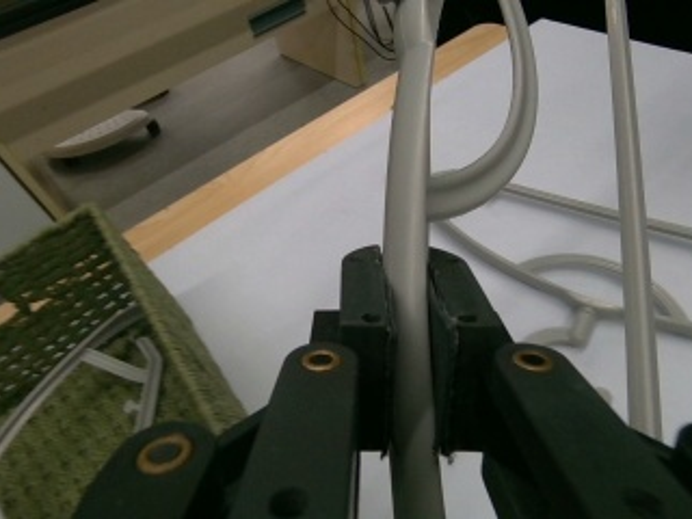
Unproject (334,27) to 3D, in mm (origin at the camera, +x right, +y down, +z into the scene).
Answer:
(-44, -860, 1731)

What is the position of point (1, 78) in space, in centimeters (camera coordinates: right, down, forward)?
(-83.9, -43.9, 114.5)

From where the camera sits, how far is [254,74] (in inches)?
80.04

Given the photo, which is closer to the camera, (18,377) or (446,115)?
(18,377)

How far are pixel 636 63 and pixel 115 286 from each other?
60.1cm

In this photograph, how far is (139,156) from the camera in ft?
5.755

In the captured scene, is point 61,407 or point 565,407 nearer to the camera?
point 565,407

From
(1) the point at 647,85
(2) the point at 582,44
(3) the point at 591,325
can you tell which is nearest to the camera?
(3) the point at 591,325

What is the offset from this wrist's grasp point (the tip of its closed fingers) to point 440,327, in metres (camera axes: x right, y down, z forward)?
(0.006, 0.005, -0.029)

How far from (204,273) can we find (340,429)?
1.320ft

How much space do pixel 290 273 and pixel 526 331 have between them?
20.2cm

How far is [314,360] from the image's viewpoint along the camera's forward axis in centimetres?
7.5

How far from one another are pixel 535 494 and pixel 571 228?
0.378 m

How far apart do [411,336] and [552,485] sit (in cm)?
3.9

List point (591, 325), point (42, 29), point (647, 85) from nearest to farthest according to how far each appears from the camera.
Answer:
point (591, 325)
point (647, 85)
point (42, 29)

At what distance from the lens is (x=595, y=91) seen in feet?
1.697

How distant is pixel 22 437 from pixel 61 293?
11.0cm

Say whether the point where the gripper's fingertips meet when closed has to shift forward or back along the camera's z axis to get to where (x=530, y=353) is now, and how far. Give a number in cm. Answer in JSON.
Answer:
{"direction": "back", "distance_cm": 3.9}

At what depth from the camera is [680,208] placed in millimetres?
388

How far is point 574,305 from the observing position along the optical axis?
0.342 meters

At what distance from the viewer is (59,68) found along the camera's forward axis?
1.204 meters

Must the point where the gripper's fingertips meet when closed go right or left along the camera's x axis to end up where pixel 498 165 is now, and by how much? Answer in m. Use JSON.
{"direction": "right", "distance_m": 0.030}

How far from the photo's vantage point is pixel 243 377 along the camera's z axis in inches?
14.10

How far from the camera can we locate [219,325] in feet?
1.297

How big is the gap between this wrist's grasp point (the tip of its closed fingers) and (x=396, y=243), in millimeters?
20

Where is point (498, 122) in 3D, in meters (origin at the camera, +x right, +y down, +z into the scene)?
(0.167, -0.151, 0.512)

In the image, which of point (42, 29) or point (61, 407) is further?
point (42, 29)
